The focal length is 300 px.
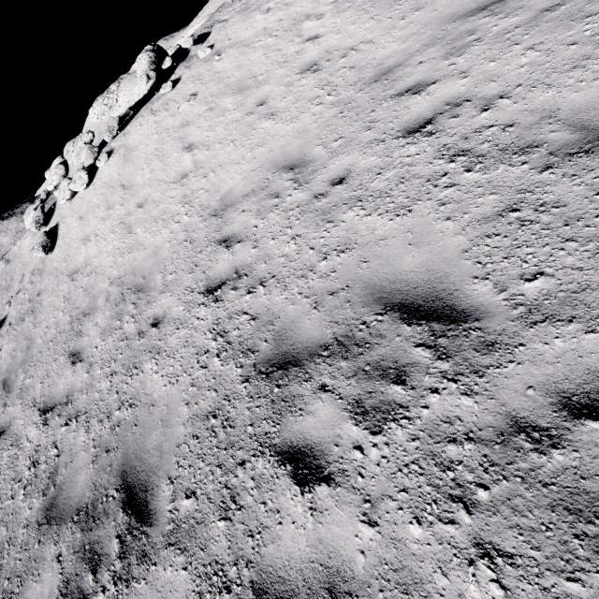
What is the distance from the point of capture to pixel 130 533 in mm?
3477

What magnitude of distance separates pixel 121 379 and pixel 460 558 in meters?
5.34

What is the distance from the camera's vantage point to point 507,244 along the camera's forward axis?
116 inches

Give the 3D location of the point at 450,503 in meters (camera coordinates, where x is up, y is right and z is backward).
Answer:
(-1.46, 1.09, -2.15)

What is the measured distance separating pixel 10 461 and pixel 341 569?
6.53m

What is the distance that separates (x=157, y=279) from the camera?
630 centimetres

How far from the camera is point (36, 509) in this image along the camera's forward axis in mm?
4531

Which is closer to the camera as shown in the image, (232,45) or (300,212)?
(300,212)

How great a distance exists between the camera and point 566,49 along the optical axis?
12.4 feet

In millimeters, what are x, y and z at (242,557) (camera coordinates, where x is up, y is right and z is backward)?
(-2317, -509, -2691)

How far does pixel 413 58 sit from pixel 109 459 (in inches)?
331

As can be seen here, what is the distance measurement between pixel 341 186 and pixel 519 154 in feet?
7.61

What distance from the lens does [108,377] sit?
5.46 metres

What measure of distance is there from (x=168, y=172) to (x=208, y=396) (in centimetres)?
667

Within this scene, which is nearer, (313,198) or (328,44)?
(313,198)

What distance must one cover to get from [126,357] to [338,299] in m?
4.19

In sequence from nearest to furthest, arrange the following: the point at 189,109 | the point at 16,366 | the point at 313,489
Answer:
the point at 313,489
the point at 16,366
the point at 189,109

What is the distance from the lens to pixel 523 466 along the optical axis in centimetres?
205

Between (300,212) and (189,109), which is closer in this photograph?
(300,212)

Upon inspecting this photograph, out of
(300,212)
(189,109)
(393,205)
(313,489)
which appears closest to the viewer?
(313,489)

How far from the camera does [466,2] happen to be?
18.0 ft

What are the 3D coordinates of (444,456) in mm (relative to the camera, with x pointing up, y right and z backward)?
(-1215, 1120, -2320)

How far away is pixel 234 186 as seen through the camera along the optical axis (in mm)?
6695
